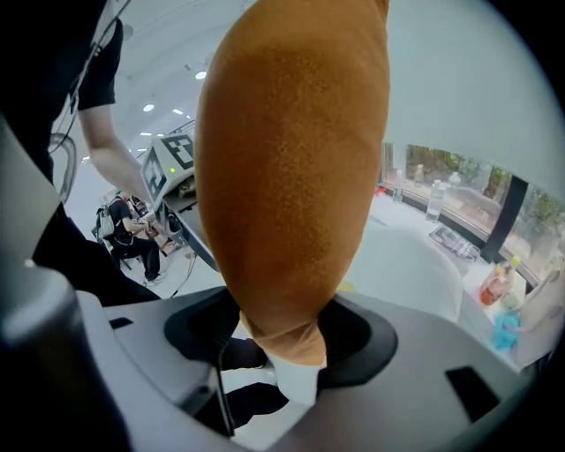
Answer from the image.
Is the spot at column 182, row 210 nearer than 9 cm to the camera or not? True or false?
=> false
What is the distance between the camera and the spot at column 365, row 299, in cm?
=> It's roughly 7.1 cm from the lens.
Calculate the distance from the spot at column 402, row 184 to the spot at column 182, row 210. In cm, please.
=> 105.9 cm
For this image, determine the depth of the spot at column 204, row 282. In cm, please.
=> Depth: 121.1 cm.
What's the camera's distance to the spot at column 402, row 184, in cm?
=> About 66.3 cm from the camera.
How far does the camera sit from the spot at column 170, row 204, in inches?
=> Somewhere near 5.1 in.
